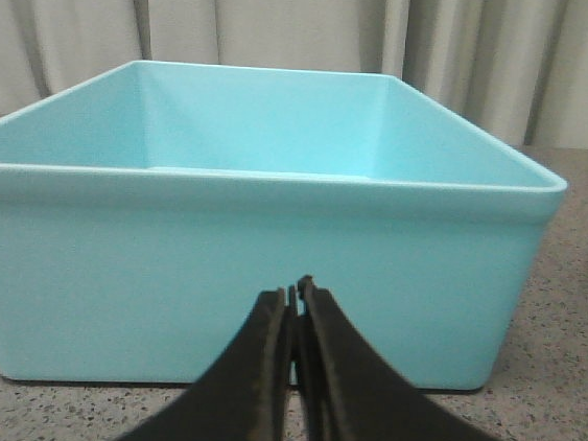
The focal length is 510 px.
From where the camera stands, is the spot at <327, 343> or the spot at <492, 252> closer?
the spot at <327, 343>

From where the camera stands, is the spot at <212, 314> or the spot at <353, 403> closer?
the spot at <353, 403>

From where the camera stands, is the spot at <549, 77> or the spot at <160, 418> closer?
the spot at <160, 418>

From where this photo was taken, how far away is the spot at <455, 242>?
Maybe 19.5 centimetres.

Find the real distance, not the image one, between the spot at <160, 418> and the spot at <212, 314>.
Best guess: 14.4 centimetres.

